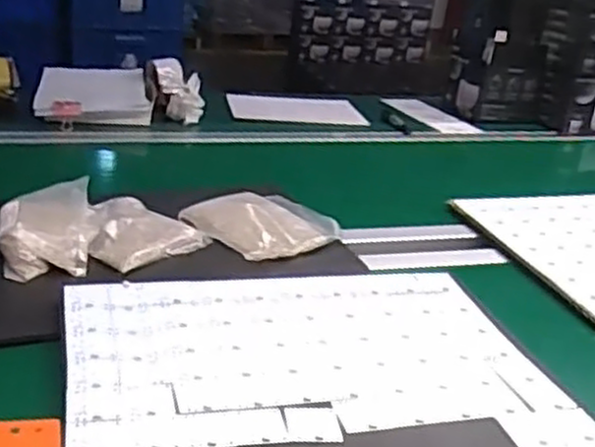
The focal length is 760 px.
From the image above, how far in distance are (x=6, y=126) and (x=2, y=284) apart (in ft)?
2.036

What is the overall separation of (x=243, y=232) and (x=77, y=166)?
597 mm

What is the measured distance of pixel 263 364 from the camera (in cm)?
74.3

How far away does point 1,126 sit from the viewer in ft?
4.479

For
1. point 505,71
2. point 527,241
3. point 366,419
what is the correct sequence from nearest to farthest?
point 366,419 < point 527,241 < point 505,71

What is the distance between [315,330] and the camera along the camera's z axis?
2.645 feet

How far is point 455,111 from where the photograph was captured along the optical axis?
5.747ft

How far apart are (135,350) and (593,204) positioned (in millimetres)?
839

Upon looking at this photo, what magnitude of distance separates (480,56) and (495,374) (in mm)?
1066

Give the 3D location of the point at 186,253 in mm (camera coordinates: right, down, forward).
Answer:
(-140, 38, 946)

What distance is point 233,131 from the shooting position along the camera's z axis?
149.4 cm

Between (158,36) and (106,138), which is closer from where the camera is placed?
(106,138)

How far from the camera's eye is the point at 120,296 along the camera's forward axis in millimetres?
809

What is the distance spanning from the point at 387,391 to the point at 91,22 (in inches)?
79.40

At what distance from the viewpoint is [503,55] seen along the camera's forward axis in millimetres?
1654

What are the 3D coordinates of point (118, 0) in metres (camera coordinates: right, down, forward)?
(-0.580, -0.722, 2.424)

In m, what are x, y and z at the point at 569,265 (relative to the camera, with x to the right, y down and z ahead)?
(0.366, 0.056, 1.036)

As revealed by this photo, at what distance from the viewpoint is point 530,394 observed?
29.46 inches

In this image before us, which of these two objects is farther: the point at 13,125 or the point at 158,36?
the point at 158,36

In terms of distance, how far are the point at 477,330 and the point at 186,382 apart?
1.114 feet

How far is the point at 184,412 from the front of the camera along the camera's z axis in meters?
0.669

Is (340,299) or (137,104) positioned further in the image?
(137,104)

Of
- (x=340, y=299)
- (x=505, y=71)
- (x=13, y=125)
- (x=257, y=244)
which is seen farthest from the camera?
(x=505, y=71)
